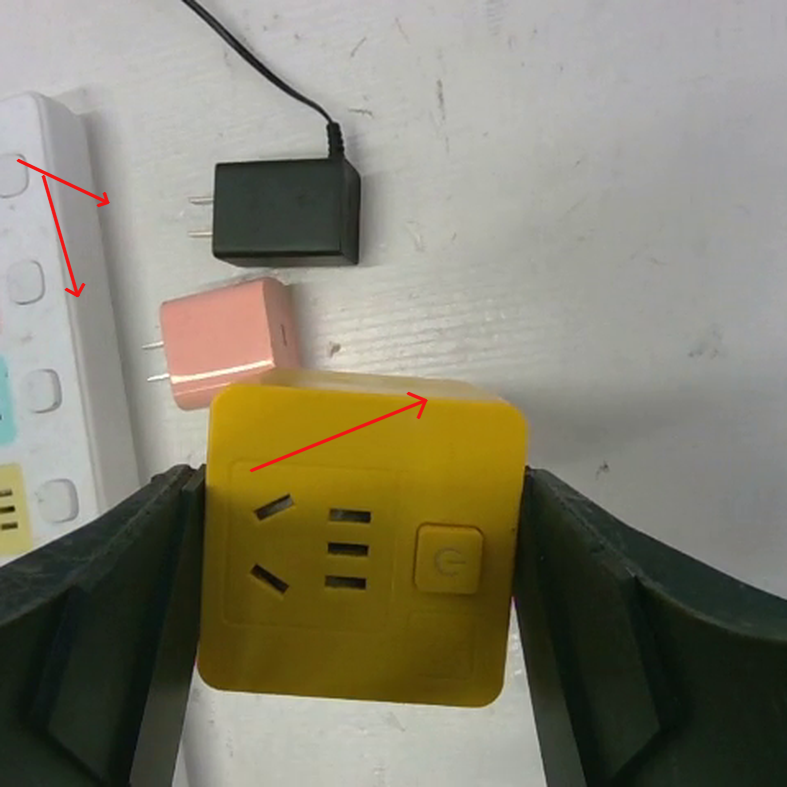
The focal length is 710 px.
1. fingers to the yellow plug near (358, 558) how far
22 mm
